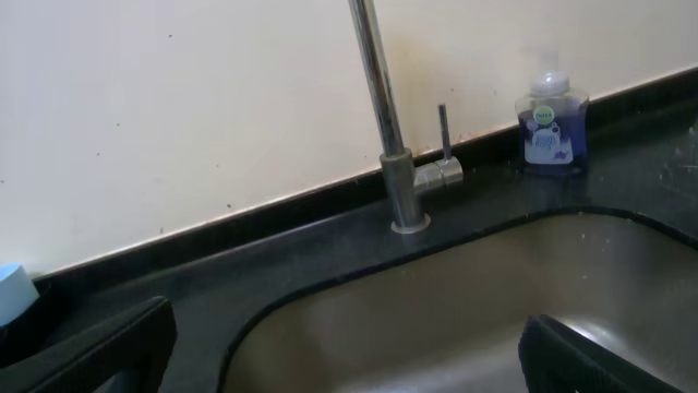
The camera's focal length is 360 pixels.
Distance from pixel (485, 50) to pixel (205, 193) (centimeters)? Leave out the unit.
37.2

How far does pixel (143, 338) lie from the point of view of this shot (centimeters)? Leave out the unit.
8.3

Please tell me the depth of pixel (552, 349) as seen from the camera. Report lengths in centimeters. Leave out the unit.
8.3

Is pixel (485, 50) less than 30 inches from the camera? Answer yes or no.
Yes

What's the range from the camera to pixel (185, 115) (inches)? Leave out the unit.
15.4

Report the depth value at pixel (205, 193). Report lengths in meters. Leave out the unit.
0.426

